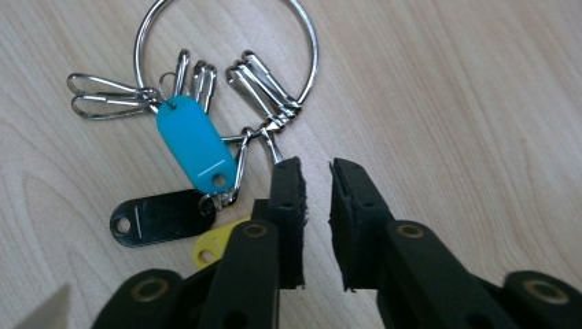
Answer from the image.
If a hook dragged the black tag at x=161, y=218 horizontally until it reached the nearer side edge of the picture, would it move right or left?
Answer:
left
If this photo were flipped upside down, would the blue tag at x=195, y=147 appear above the yellow tag at x=216, y=241?
Answer:
no
Would the black tag at x=161, y=218 sit on the left once the photo is rotated through 180 degrees?
Answer:
no
